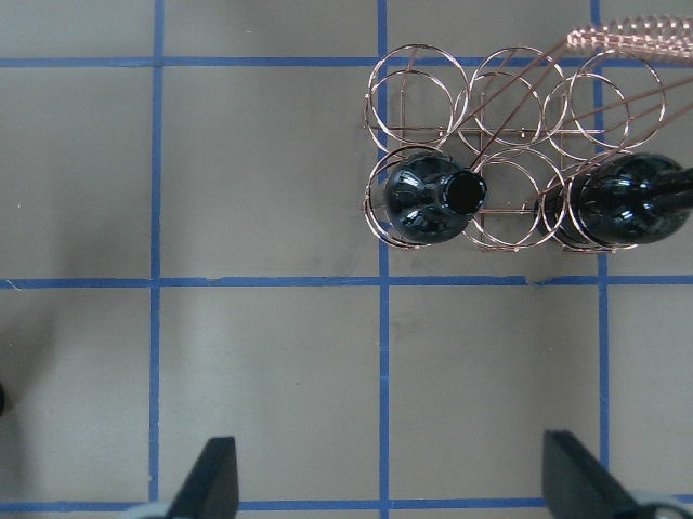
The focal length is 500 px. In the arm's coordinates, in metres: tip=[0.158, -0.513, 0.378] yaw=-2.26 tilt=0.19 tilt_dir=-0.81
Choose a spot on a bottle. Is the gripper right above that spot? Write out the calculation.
Bottle: pixel (633, 200)
Where the gripper would land: (354, 341)
Offset right in the picture ≈ 0.208 m
Offset up in the picture ≈ 0.113 m
Picture right, in the arm's axes = (cos(yaw), sin(yaw)) = (cos(-2.26), sin(-2.26)) = (-0.636, -0.772)
Picture up, in the arm's axes = (-sin(yaw), cos(yaw)) = (0.772, -0.636)
Move = offset right × picture right + offset up × picture up = 0.208 × (-0.636, -0.772) + 0.113 × (0.772, -0.636) = (-0.045, -0.232) m
Goal = tip + move = (0.158, -0.513) + (-0.045, -0.232) = (0.113, -0.745) m
Length of the move = √((-0.045)² + (-0.232)²) = 0.236 m
Lined up (within 0.02 m)? 0.236 ≥ 0.02, so no
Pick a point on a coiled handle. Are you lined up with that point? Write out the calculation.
Coiled handle: pixel (653, 38)
Where the gripper would land: (354, 341)
Offset right in the picture ≈ 0.130 m
Offset up in the picture ≈ 0.158 m
Picture right, in the arm's axes = (cos(yaw), sin(yaw)) = (cos(-2.26), sin(-2.26)) = (-0.636, -0.772)
Picture up, in the arm's axes = (-sin(yaw), cos(yaw)) = (0.772, -0.636)
Move = offset right × picture right + offset up × picture up = 0.130 × (-0.636, -0.772) + 0.158 × (0.772, -0.636) = (0.039, -0.201) m
Goal = tip + move = (0.158, -0.513) + (0.039, -0.201) = (0.197, -0.714) m
Length of the move = √(0.039² + (-0.201)²) = 0.205 m
Lined up (within 0.02 m)? 0.205 ≥ 0.02, so no
